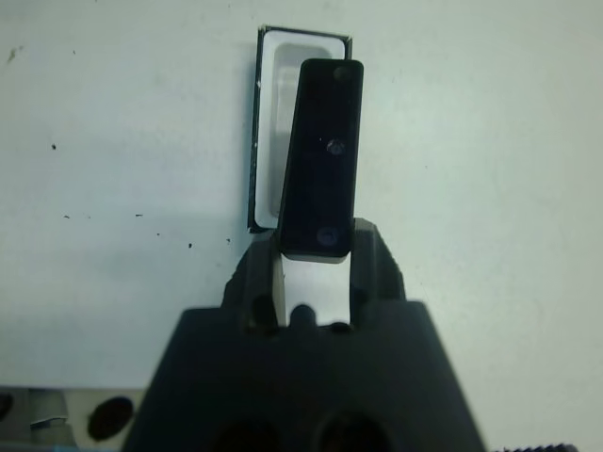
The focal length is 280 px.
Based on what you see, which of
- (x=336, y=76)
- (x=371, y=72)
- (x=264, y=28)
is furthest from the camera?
(x=371, y=72)

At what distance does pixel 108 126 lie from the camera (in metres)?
0.16

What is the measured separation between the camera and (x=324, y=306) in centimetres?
17.2

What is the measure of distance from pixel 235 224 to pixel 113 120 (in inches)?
3.52

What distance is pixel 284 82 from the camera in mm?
153

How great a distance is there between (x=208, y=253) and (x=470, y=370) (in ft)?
0.60

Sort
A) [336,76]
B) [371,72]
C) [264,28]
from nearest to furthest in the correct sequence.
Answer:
[336,76] → [264,28] → [371,72]

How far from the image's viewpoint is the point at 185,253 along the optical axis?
0.523ft

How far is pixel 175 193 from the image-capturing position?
16.0 centimetres

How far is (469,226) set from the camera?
0.604 ft

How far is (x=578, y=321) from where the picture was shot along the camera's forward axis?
0.19 meters

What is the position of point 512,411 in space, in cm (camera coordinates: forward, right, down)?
(18.6, 13.6, 11.5)

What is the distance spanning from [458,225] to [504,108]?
8.8 centimetres

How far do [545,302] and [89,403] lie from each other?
0.944ft

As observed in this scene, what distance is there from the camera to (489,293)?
0.606 ft

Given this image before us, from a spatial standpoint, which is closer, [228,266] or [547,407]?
[228,266]

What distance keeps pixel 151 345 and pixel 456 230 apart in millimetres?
198

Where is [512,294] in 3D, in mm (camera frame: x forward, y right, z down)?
(187, 135, 35)

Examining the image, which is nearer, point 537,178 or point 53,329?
point 53,329

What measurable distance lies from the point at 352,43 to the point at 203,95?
0.10 meters

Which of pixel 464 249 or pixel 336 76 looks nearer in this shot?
pixel 336 76

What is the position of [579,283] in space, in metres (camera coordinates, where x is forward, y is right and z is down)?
(0.194, 0.190, 0.030)

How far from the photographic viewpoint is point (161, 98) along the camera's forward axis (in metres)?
0.16
